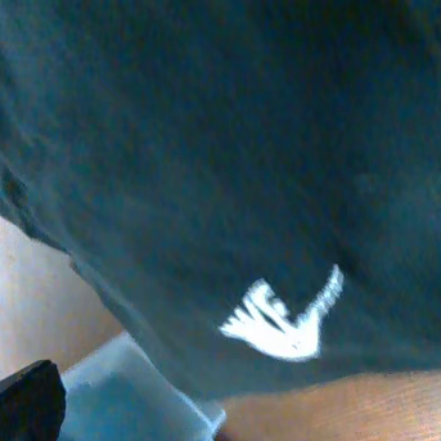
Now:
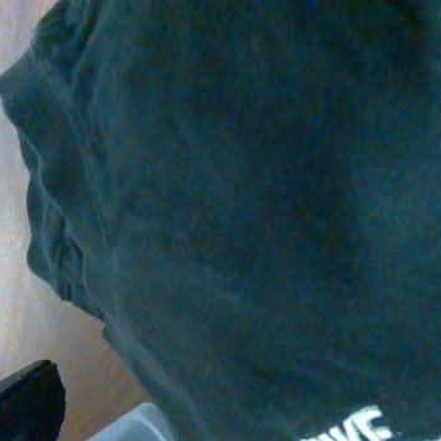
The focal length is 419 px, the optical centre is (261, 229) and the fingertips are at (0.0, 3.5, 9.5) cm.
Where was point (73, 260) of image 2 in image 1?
[24, 197]
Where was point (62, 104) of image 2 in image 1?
out of view
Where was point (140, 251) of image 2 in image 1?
[62, 172]
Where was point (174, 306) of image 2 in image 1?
[99, 221]
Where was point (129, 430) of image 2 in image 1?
[122, 353]
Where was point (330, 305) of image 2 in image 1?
[209, 193]
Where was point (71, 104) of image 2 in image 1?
out of view
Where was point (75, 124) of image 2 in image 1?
out of view
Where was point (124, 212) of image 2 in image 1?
[41, 139]
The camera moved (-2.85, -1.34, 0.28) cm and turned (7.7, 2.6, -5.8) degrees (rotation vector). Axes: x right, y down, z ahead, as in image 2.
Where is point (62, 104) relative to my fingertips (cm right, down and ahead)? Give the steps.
In image 1: out of view, so can't triangulate
Depth ≈ 10.7 cm
Right of the camera = (x − centre x) × depth ÷ focal length = (62 − 261) × 10.7 ÷ 419 = -5.1 cm
Down from the camera = (y − centre y) × depth ÷ focal length = (104 − 229) × 10.7 ÷ 419 = -3.2 cm
From the fingertips = (right, down, depth) − fingertips = (-5.1, -3.2, 10.7) − (0.0, 3.5, 9.5) = (-5.1, -6.7, 1.2) cm
If I closed now, would that point be between the fingertips? no
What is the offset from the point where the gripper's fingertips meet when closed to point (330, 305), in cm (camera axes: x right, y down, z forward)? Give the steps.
In image 1: (209, 193)
Lens distortion: small
Corrected for the turn = (209, 193) rotated by (-7.7, -2.6, 5.8) degrees = (191, 243)
Shift in x = 191 − 330 = -139 px
Pixels from centre = 191 − 261 = -70 px
Depth = (focal length × move right − pixels from centre × move ahead) ÷ shift = (419 × (-2.85) − (-70) × 0.28) ÷ (-139) = (-1194.15 − (-19.6)) ÷ (-139) = -1174.55 ÷ (-139) = 8.4 cm
Right of the camera = (x − centre x) × depth ÷ focal length = (330 − 261) × 8.4 ÷ 419 = 1.4 cm
Down from the camera = (y − centre y) × depth ÷ focal length = (305 − 229) × 8.4 ÷ 419 = 1.5 cm
From the fingertips = (right, down, depth) − fingertips = (1.4, 1.5, 8.4) − (0.0, 3.5, 9.5) = (1.4, -2.0, -1.1) cm
If I closed now, would that point be between the fingertips? no
